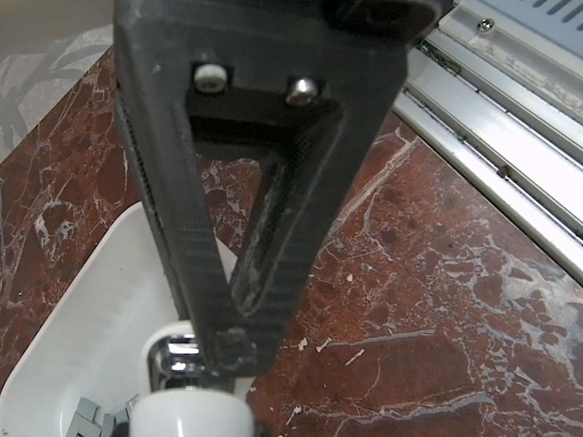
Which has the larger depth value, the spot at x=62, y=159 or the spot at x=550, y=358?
The spot at x=62, y=159.
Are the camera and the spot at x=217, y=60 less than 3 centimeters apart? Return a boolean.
False
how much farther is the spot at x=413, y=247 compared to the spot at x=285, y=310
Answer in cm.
20 centimeters.
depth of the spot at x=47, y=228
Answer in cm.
45 centimeters.
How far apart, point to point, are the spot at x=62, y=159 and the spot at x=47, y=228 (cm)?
9 centimeters.
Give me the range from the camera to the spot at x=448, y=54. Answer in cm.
34 centimeters.
